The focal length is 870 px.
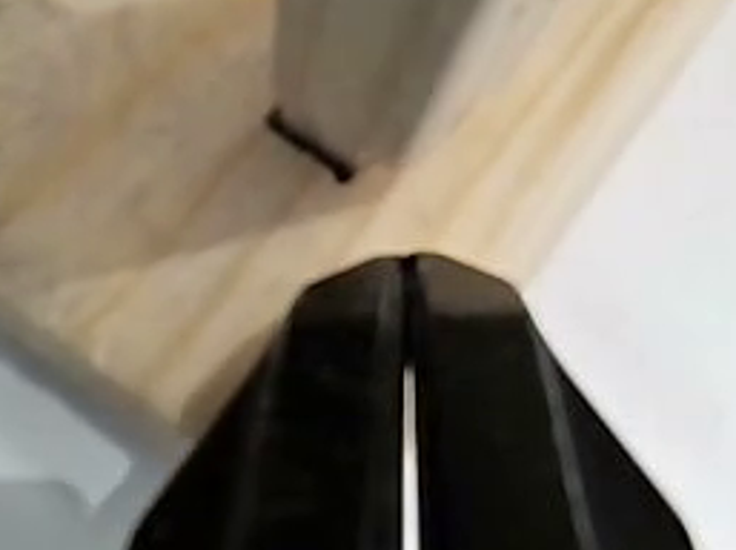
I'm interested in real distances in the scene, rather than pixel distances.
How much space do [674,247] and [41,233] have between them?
0.283 feet

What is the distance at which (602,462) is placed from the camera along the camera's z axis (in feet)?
0.222

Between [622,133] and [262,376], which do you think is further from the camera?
[622,133]

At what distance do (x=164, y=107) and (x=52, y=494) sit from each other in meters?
0.051

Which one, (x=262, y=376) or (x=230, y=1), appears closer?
(x=262, y=376)

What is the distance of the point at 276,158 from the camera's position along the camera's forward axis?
0.111m

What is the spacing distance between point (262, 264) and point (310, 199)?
0.43 inches

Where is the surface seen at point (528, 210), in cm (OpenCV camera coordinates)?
(2.1, -0.9, 11.5)

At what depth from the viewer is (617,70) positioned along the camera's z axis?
0.406ft

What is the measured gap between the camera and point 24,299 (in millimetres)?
103

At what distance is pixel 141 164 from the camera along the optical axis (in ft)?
0.360

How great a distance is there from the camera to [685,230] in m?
0.126

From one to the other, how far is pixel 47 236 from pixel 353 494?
6.0 cm

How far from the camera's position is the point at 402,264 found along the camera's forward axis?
0.314 ft

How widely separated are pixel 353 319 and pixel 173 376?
2.8 centimetres

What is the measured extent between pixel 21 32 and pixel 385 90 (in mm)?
56

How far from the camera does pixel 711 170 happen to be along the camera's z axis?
0.431ft

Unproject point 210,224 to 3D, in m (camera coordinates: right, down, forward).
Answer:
(-0.019, -0.006, 0.107)

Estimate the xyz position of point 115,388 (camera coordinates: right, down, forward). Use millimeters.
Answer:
(-29, 13, 101)

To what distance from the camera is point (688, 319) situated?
12.1cm
